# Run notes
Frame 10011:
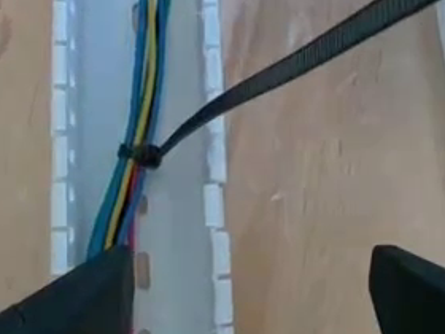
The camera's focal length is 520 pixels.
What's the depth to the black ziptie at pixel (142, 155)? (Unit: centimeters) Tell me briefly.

19.6 cm, roughly.

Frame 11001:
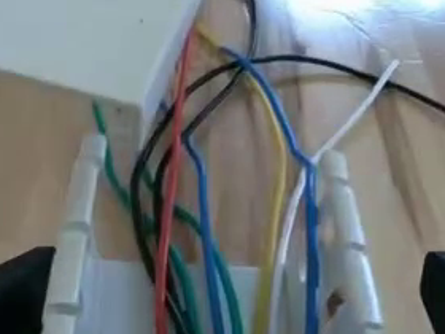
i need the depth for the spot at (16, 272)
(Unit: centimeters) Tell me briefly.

Roughly 8.7 cm.

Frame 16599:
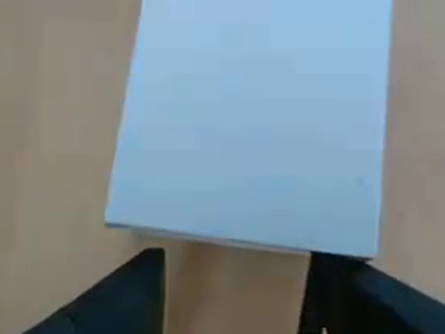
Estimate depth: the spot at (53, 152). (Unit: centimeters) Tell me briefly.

14.6 cm from the camera.

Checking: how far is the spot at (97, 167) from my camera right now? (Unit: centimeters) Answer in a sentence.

It's about 14.6 cm away.

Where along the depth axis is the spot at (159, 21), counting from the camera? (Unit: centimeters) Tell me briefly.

9.9 cm, roughly.

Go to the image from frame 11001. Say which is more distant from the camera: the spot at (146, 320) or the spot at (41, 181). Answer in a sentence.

The spot at (41, 181) is deeper.

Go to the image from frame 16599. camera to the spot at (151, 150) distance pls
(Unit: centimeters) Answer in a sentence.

I'd say 9.0 cm.

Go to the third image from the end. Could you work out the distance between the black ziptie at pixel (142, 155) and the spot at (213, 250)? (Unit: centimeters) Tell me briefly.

Roughly 4.5 cm.

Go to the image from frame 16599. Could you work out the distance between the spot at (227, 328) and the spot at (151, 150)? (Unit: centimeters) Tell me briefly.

Around 6.9 cm, point to point.

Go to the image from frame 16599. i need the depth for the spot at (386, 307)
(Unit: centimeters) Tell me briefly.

Depth: 7.7 cm.

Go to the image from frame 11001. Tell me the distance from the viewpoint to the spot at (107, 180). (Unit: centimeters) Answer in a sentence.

That's 15.2 cm.

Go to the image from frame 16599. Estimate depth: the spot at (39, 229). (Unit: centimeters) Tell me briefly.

About 14.0 cm from the camera.

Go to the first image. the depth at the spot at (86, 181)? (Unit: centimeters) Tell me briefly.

Estimated at 19.7 cm.

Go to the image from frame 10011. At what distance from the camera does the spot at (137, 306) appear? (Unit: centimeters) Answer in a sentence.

Its depth is about 19.0 cm.

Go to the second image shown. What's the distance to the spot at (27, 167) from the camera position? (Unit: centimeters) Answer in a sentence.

It's roughly 15.3 cm from the lens.

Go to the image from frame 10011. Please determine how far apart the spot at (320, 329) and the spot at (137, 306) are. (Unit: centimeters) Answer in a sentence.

I'd say 7.1 cm.

